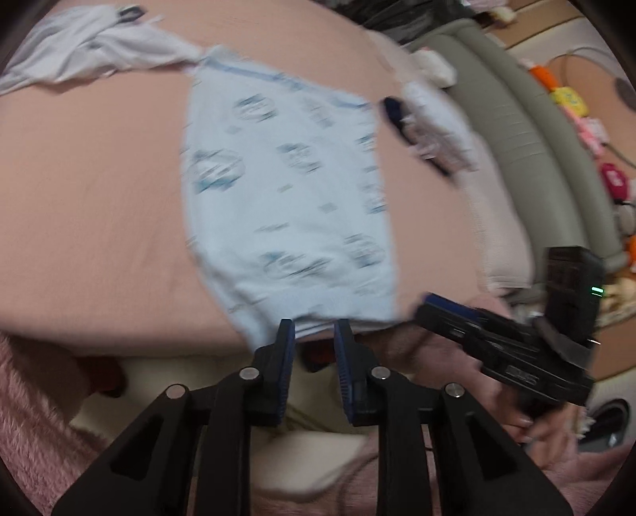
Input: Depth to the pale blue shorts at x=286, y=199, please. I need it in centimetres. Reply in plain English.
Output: From where the picture was taken, the pale blue shorts at x=286, y=199 is about 20.0 cm away.
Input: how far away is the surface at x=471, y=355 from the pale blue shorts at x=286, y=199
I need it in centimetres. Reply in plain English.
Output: The Euclidean distance from the pale blue shorts at x=286, y=199 to the surface at x=471, y=355 measures 18.3 cm.
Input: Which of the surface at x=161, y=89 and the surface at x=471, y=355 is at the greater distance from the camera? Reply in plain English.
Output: Between the surface at x=471, y=355 and the surface at x=161, y=89, the one that lies farther from the camera is the surface at x=161, y=89.
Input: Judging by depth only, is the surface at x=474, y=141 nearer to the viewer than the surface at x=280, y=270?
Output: No.
